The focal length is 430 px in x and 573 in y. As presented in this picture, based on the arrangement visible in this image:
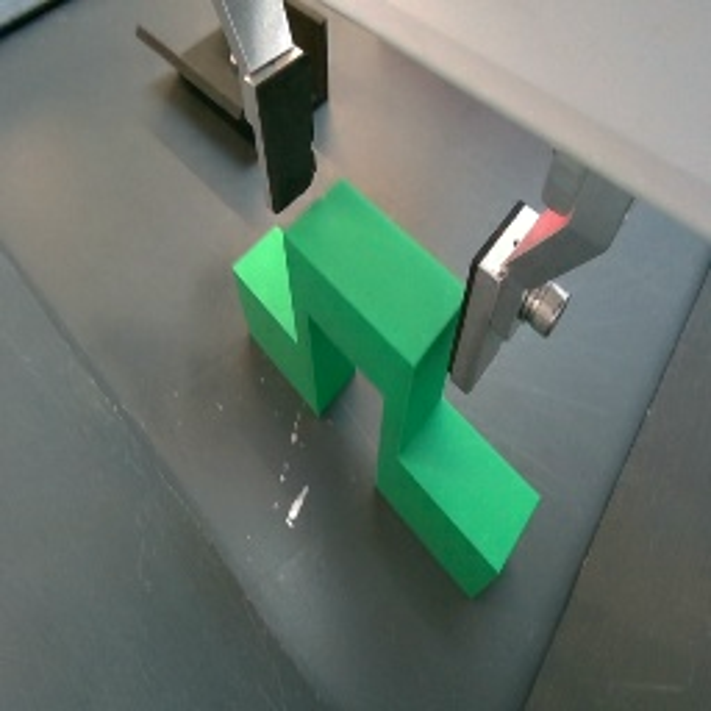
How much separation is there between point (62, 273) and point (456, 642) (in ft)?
0.930

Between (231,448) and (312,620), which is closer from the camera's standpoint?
(312,620)

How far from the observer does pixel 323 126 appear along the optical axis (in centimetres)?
33.3

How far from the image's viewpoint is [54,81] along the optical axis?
36.1cm

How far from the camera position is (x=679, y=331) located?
0.836ft

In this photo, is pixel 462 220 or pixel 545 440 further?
pixel 462 220

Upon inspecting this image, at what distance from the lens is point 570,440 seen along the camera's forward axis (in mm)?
228

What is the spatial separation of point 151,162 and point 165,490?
201 mm

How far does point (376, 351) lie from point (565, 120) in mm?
87

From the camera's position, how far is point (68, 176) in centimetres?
31.4

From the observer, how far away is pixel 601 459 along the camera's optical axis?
0.224 metres

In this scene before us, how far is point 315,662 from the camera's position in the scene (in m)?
0.189

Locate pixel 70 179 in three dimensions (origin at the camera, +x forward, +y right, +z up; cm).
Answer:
(31.4, -20.2, 9.7)

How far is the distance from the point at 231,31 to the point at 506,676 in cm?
21.4

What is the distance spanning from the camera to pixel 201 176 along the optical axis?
0.313 meters

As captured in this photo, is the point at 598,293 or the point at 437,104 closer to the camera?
the point at 598,293

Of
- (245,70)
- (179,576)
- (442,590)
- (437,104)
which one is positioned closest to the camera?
(245,70)

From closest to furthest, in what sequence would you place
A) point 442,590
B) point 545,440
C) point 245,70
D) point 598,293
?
point 245,70
point 442,590
point 545,440
point 598,293

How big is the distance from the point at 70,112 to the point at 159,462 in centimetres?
25.5

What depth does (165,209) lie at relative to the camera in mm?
300

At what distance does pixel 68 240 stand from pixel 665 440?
36.3 cm

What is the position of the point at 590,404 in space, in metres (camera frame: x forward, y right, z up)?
(0.237, 0.133, -0.020)

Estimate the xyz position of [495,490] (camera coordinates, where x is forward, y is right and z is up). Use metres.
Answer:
(0.173, 0.059, -0.041)
